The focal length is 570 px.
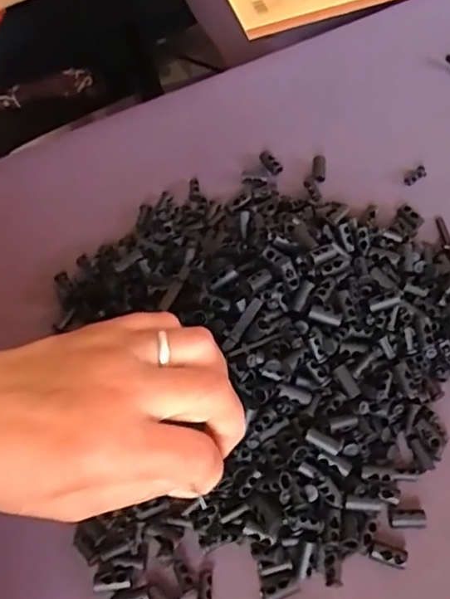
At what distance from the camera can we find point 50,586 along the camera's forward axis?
0.294 meters

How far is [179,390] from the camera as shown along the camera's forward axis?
242 mm

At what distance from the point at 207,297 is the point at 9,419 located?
0.119 metres

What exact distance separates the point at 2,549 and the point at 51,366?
0.411 ft

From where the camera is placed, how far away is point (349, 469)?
0.944ft

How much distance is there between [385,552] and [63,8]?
2.030ft

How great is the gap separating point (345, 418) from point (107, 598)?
0.478ft

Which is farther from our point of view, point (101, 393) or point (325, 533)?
point (325, 533)

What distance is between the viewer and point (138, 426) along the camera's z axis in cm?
23.1

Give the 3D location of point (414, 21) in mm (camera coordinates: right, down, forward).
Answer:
(161, -237, 463)

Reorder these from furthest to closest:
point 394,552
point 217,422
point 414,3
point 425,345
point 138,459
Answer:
point 414,3 > point 425,345 > point 394,552 > point 217,422 > point 138,459

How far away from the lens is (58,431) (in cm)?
22.6

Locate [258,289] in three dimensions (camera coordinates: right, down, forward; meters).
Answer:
(0.019, -0.006, 0.312)

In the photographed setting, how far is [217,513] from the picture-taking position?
0.289 m

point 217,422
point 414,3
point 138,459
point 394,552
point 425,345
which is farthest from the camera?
point 414,3

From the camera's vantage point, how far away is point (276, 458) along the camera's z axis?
29.0cm

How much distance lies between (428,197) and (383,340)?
132 mm

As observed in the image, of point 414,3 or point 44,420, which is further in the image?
point 414,3

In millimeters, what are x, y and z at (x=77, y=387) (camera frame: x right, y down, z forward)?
(-58, 35, 234)

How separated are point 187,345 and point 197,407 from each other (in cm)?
2.9

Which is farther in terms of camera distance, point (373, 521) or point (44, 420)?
point (373, 521)

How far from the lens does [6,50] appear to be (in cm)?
67.9

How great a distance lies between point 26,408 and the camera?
23.3 centimetres
